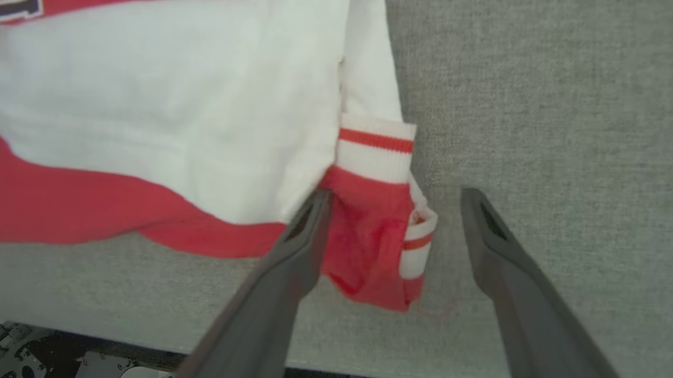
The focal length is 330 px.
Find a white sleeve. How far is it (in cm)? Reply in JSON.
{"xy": [174, 92], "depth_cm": 9.4}
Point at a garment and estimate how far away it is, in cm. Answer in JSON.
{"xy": [27, 206], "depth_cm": 11.4}
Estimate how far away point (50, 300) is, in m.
0.14
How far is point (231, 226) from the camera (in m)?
0.11
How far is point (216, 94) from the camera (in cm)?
9.3
